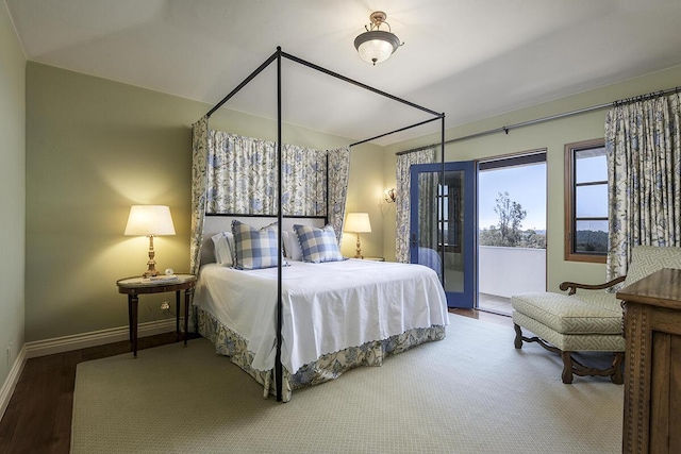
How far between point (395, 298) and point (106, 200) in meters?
2.94

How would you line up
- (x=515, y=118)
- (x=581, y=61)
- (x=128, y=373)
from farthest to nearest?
(x=515, y=118), (x=581, y=61), (x=128, y=373)

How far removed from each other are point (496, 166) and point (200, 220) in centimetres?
433

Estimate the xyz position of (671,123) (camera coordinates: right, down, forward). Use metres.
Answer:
(3.05, -0.95, 2.94)

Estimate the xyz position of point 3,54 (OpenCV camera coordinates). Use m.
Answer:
(-2.24, -1.15, 2.12)

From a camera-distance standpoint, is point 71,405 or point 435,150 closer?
point 71,405

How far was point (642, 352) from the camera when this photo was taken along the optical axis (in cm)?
104

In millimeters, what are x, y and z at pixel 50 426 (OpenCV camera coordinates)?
(-1688, 1165, 1859)

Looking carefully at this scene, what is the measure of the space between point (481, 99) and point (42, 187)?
4.74 m

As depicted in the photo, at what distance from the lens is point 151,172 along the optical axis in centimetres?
339

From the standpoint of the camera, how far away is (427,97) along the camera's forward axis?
161 inches

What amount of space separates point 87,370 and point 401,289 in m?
2.65

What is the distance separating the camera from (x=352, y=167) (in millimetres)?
5344

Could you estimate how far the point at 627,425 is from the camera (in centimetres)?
108

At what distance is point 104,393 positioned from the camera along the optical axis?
86.7 inches

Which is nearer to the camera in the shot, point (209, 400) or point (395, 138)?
point (209, 400)

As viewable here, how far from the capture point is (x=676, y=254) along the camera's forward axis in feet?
8.51

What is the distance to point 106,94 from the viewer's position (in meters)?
3.14

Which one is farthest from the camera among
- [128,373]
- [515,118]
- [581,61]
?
[515,118]

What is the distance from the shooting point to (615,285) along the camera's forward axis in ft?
10.4

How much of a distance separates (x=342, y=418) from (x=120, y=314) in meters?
2.61

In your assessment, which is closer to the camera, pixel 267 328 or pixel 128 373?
pixel 267 328

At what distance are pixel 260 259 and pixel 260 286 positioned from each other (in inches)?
35.6
